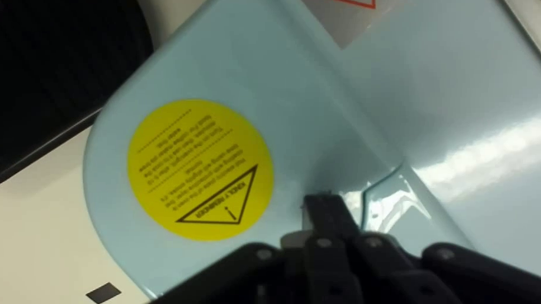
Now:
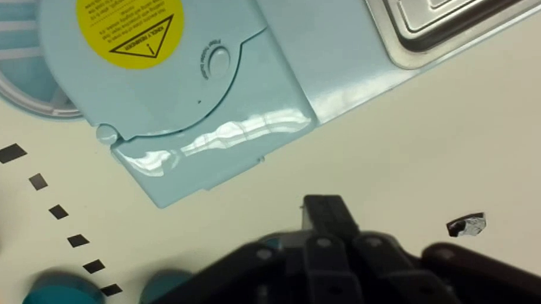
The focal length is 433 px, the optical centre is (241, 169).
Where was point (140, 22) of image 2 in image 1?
[212, 180]
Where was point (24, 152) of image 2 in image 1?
[118, 291]
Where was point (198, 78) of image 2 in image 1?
hidden
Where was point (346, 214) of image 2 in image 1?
on the gripper
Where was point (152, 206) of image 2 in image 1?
out of view
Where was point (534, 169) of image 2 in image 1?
out of view
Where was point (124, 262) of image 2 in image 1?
out of view
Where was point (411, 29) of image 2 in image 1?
out of view
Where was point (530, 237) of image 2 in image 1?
out of view
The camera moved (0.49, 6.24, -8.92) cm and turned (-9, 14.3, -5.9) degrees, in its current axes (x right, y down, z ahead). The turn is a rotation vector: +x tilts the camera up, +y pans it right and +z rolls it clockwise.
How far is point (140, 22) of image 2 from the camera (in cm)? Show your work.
Same point in image 1: (212, 180)
Lens distortion: small
Corrected for the turn = (212, 180) rotated by (9, -14.3, 5.9) degrees = (101, 101)
Shift in y = 101 − 22 = 79 px
Pixels from centre = 101 − 169 = -68 px
Depth = (focal length × move down − pixels from centre × move ahead) ÷ shift = (433 × 6.24 − (-68) × (-8.92)) ÷ 79 = (2701.92 − 606.56) ÷ 79 = 2095.36 ÷ 79 = 26.5 cm
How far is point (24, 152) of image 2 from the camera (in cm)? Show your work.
Same point in image 1: (118, 291)
Lens distortion: small
Corrected for the turn = (118, 291) rotated by (9, -14.3, 5.9) degrees = (-14, 209)
Shift in y = 209 − 152 = 57 px
Pixels from centre = 209 − 169 = 40 px
Depth = (focal length × move down − pixels from centre × move ahead) ÷ shift = (433 × 6.24 − 40 × (-8.92)) ÷ 57 = (2701.92 − (-356.8)) ÷ 57 = 3058.72 ÷ 57 = 53.7 cm
